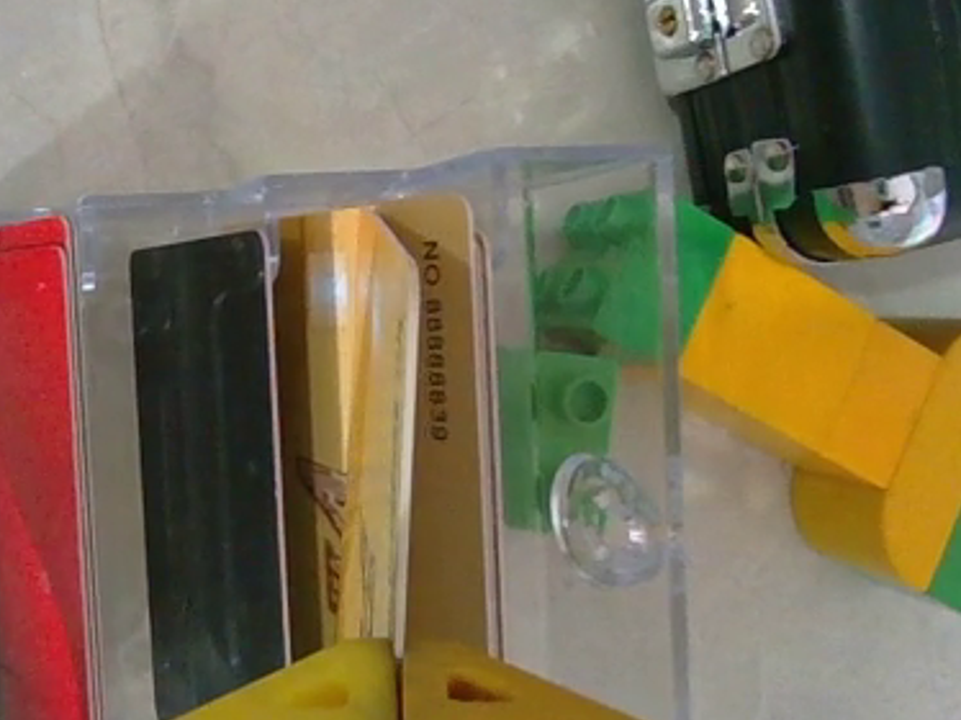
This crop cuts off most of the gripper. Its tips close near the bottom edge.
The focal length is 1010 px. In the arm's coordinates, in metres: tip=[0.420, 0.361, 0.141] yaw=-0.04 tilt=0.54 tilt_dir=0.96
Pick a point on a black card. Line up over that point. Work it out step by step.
Black card: pixel (209, 474)
Where the gripper would land: (290, 577)
Error right in the picture ≈ -0.009 m
Error up in the picture ≈ 0.013 m
Picture right, in the arm's axes = (cos(yaw), sin(yaw)) = (cos(-0.04), sin(-0.04)) = (0.999, -0.040)
Picture up, in the arm's axes = (-sin(yaw), cos(yaw)) = (0.040, 0.999)
Move = error right * picture right + error up * picture up = -0.009 * (0.999, -0.040) + 0.013 * (0.040, 0.999) = (-0.008, 0.013) m
New position = tip + move = (0.420, 0.361) + (-0.008, 0.013) = (0.412, 0.374) m
Length of the move = sqrt((-0.008)^2 + 0.013^2) = 0.015 m
Already lined up (within 0.02 m)? 0.015 < 0.02, so yes
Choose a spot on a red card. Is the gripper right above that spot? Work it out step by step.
Red card: pixel (16, 474)
Where the gripper would land: (290, 577)
Error right in the picture ≈ -0.036 m
Error up in the picture ≈ 0.011 m
Picture right, in the arm's axes = (cos(yaw), sin(yaw)) = (cos(-0.04), sin(-0.04)) = (0.999, -0.040)
Picture up, in the arm's axes = (-sin(yaw), cos(yaw)) = (0.040, 0.999)
Move = error right * picture right + error up * picture up = -0.036 * (0.999, -0.040) + 0.011 * (0.040, 0.999) = (-0.036, 0.012) m
New position = tip + move = (0.420, 0.361) + (-0.036, 0.012) = (0.384, 0.373) m
Length of the move = sqrt((-0.036)^2 + 0.012^2) = 0.038 m
Lined up (within 0.02 m)? 0.038 >= 0.02, so no
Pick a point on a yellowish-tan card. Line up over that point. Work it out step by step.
Yellowish-tan card: pixel (435, 384)
Where the gripper would land: (290, 577)
Error right in the picture ≈ 0.015 m
Error up in the picture ≈ 0.028 m
Picture right, in the arm's axes = (cos(yaw), sin(yaw)) = (cos(-0.04), sin(-0.04)) = (0.999, -0.040)
Picture up, in the arm's axes = (-sin(yaw), cos(yaw)) = (0.040, 0.999)
Move = error right * picture right + error up * picture up = 0.015 * (0.999, -0.040) + 0.028 * (0.040, 0.999) = (0.016, 0.027) m
New position = tip + move = (0.420, 0.361) + (0.016, 0.027) = (0.436, 0.388) m
Length of the move = sqrt(0.016^2 + 0.027^2) = 0.031 m
Already lined up (within 0.02 m)? 0.031 >= 0.02, so no
